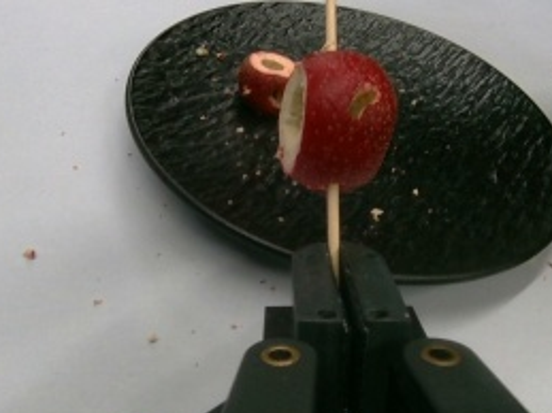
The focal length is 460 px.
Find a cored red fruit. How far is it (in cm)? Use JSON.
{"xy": [339, 101], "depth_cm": 8.7}
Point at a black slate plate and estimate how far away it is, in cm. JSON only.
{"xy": [472, 186], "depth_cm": 21.1}
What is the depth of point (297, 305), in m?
0.08
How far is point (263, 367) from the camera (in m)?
0.07
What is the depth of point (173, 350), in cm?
15.0
